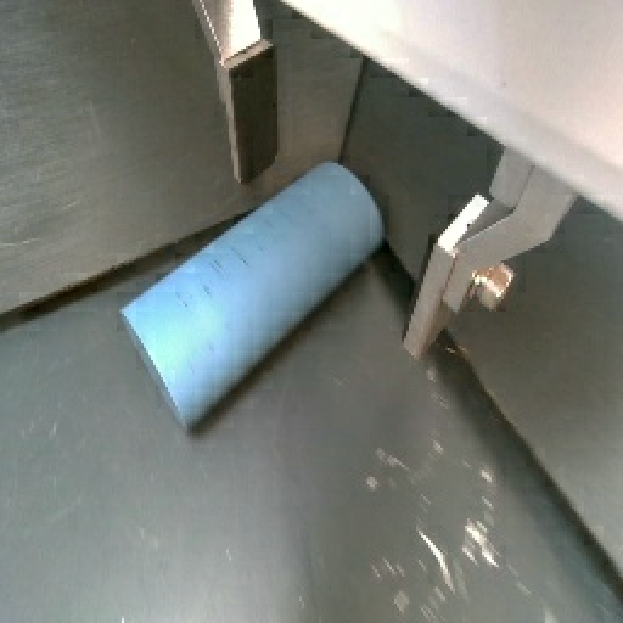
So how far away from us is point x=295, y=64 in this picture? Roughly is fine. Looking through the camera, point x=295, y=64 is about 18 centimeters away.
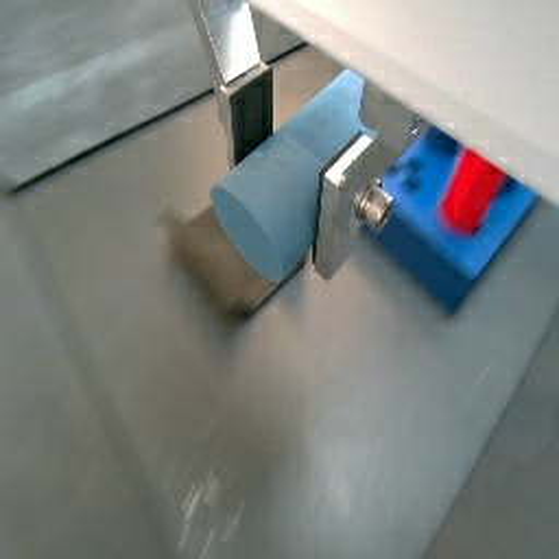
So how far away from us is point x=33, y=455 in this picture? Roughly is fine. Looking through the camera, point x=33, y=455 is about 22 centimeters away.
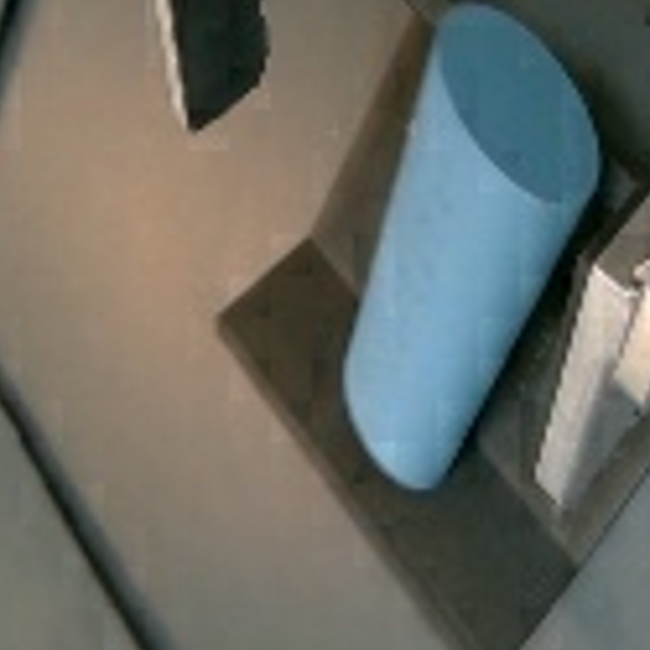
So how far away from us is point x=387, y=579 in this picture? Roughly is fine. Looking through the camera, point x=387, y=579 is about 27 centimeters away.
